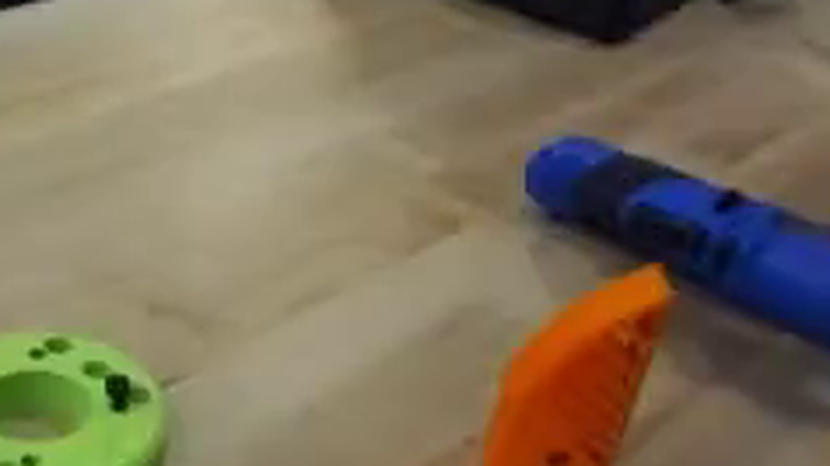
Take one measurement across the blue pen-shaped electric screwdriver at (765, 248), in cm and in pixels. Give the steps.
Real size ≈ 4.3 cm
Opposite edges: (743, 309), (780, 211)
Apparent size = √((780 - 743)² + (309 - 211)²) = 105 px
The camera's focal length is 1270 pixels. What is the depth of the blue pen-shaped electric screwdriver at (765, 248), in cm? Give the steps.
Distance = focal length × real size / apparent size = 1270 × 4.3 / 105 = 52.0 cm
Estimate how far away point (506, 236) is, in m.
0.58
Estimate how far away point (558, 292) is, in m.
0.55
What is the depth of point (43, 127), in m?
0.62
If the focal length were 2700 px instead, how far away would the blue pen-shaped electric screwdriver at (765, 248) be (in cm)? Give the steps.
Distance = focal length × real size / apparent size = 2700 × 4.3 / 105 = 110.6 cm
